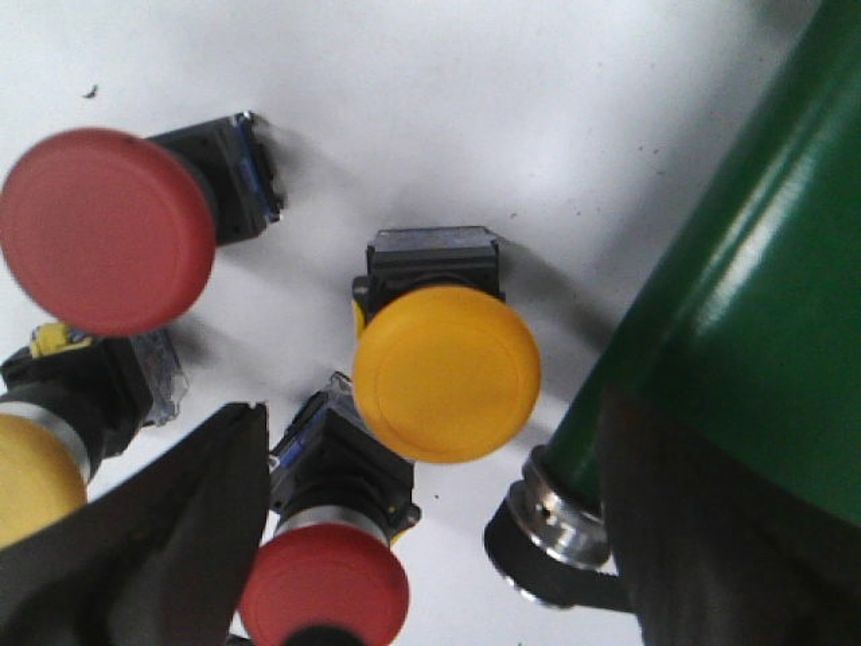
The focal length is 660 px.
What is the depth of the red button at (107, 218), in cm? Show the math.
Real size: about 3.8 cm
Endpoints: (107, 131), (107, 334)
Size in pixels = 334 - 131 = 203 px
Distance from the camera = focal length * real size / size in pixels = 660 * 3.8 / 203 = 12.4 cm
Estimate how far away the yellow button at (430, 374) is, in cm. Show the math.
Real size: about 3.7 cm
Endpoints: (354, 374), (540, 374)
Size in pixels = 540 - 354 = 186 px
Distance from the camera = focal length * real size / size in pixels = 660 * 3.7 / 186 = 13.1 cm
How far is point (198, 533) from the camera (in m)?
0.086
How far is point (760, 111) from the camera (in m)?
0.135
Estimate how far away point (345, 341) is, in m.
0.210
